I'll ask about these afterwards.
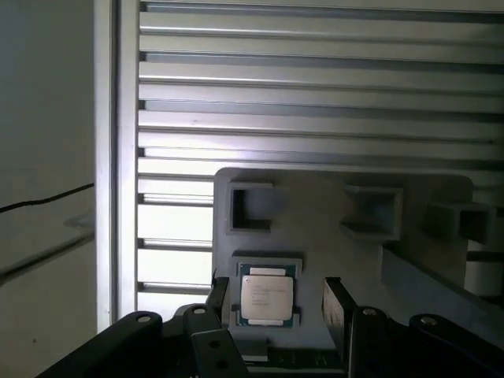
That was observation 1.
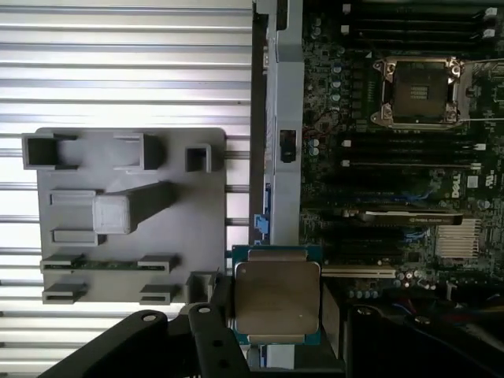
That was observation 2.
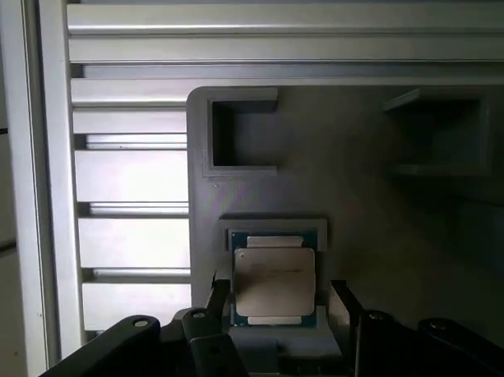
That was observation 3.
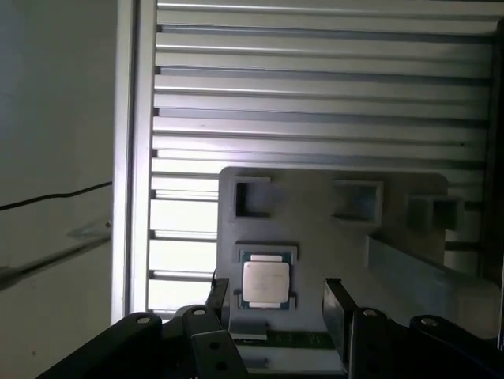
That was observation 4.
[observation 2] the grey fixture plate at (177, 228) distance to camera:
36.5 cm
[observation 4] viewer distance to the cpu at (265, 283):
28.3 cm
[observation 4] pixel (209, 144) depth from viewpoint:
30.2 cm
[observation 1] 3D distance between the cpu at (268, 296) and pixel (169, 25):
23.7 cm
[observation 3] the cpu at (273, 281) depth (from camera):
16.9 cm
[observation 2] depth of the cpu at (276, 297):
15.6 cm
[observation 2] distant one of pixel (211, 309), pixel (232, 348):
Pixel (211, 309)
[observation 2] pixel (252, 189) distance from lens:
35.0 cm
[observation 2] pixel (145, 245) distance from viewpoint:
36.7 cm
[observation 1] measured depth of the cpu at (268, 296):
25.3 cm
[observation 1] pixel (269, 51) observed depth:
25.6 cm
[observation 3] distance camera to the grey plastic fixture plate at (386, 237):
18.2 cm
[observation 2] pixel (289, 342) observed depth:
15.9 cm
